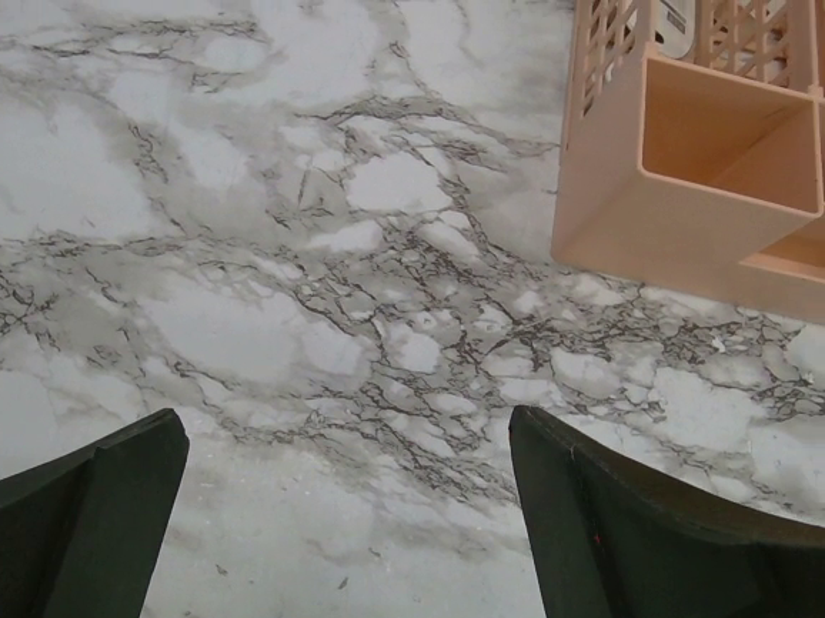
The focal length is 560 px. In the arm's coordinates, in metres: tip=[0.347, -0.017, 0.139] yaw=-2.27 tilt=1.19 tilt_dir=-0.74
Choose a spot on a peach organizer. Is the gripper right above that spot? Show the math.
Peach organizer: pixel (741, 143)
Where the gripper would land: (327, 468)
Gap right in the picture ≈ 0.204 m
Gap up in the picture ≈ 0.156 m
Picture right, in the arm's axes = (cos(yaw), sin(yaw)) = (cos(-2.27), sin(-2.27)) = (-0.644, -0.765)
Picture up, in the arm's axes = (-sin(yaw), cos(yaw)) = (0.765, -0.644)
Move = gap right × picture right + gap up × picture up = 0.204 × (-0.644, -0.765) + 0.156 × (0.765, -0.644) = (-0.012, -0.257) m
Target = tip + move = (0.347, -0.017) + (-0.012, -0.257) = (0.335, -0.274) m
Distance to move = √((-0.012)² + (-0.257)²) = 0.257 m
Lined up (within 0.02 m)? 0.257 ≥ 0.02, so no
